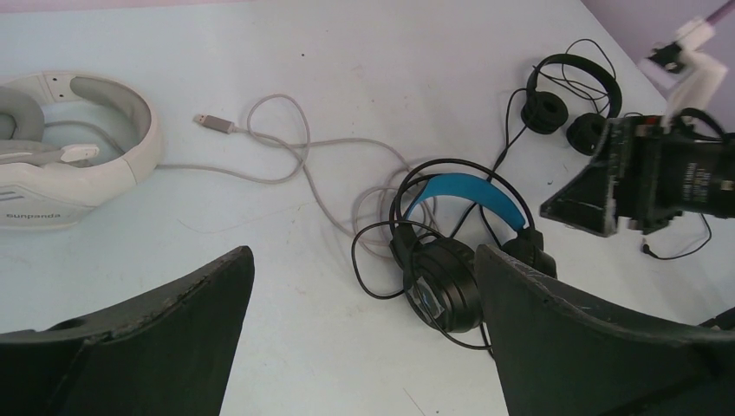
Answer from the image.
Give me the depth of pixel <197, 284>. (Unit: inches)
Estimated at 3.9 in.
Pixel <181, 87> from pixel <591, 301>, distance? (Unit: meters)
It's about 0.559 m.
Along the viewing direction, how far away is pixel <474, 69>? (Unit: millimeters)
Somewhere near 644 mm.
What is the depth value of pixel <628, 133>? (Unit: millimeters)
Approximately 293 mm.
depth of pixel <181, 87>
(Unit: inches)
Looks like 20.2 in.
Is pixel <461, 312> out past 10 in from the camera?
Yes.
